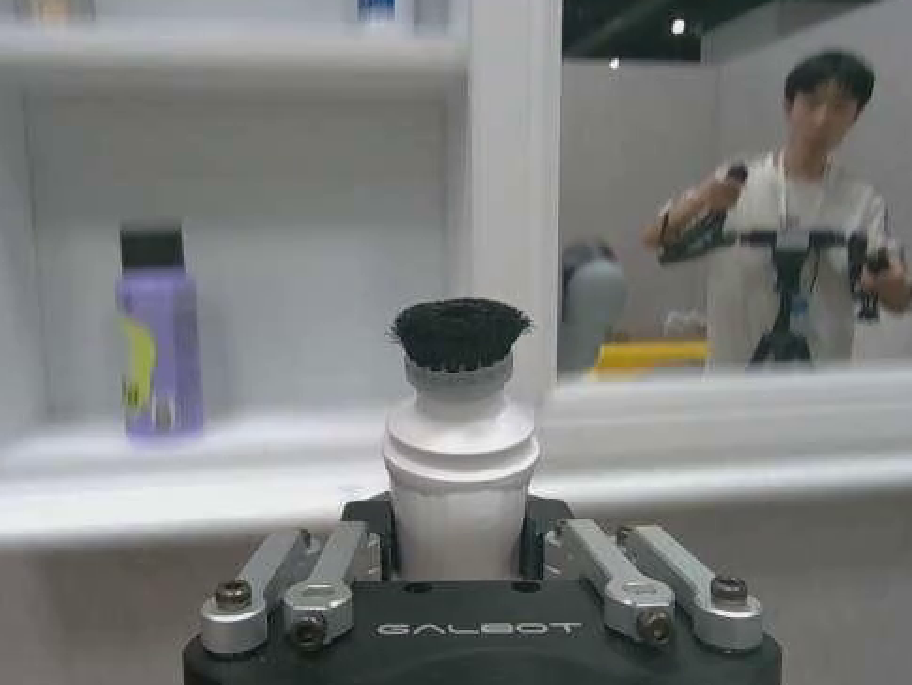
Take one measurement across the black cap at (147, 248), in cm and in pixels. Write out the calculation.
True span ≈ 3.2 cm
Edge pixels: (121, 248), (183, 248)
Span in pixels = 183 - 121 = 62 px
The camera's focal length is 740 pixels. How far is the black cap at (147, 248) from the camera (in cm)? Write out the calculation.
Depth = focal length · true span / span in pixels = 740 · 3.2 / 62 = 38.2 cm
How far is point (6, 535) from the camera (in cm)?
35.6
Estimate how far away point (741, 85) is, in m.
0.447
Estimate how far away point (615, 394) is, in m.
0.428
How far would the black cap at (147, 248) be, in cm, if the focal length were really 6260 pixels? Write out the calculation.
Depth = focal length · true span / span in pixels = 6260 · 3.2 / 62 = 323.1 cm
